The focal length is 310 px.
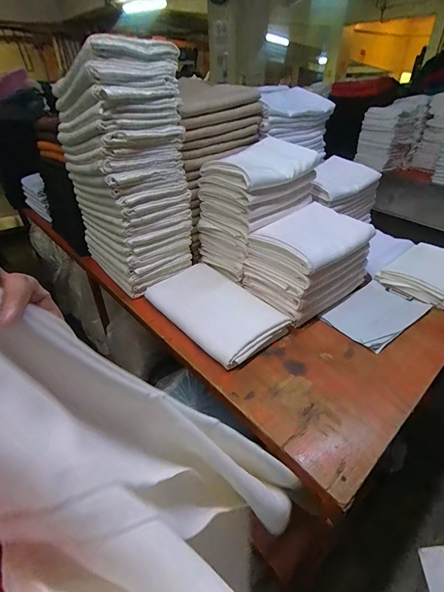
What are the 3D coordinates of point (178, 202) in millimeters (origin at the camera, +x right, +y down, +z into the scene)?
(-151, -323, 1059)

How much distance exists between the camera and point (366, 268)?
1.164 m

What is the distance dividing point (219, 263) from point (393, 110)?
2149mm

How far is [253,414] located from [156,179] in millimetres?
753

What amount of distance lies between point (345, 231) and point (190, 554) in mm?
1038

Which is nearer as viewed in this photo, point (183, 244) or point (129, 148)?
point (129, 148)

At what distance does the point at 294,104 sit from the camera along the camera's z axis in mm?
1294

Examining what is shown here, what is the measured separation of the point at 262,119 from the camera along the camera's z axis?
1228 millimetres

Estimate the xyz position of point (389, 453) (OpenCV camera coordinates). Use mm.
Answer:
(687, 646, 1260)

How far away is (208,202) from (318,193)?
0.434 meters

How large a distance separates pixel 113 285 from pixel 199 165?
1.809 feet

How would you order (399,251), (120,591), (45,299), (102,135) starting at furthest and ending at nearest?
(399,251), (102,135), (45,299), (120,591)

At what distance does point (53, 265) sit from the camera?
6.317 ft

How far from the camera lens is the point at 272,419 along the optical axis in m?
0.715

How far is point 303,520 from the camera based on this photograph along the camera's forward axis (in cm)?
106.3

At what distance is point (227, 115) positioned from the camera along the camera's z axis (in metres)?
1.118

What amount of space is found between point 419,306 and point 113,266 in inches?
43.06

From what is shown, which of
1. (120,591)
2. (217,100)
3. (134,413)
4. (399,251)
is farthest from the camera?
(399,251)

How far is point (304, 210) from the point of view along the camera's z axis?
1121mm

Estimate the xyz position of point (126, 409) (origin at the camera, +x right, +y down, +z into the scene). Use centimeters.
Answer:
(-10.2, 12.2, 33.0)

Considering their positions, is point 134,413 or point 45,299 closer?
point 45,299

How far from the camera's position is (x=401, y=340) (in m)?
0.919

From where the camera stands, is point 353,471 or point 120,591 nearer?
point 120,591
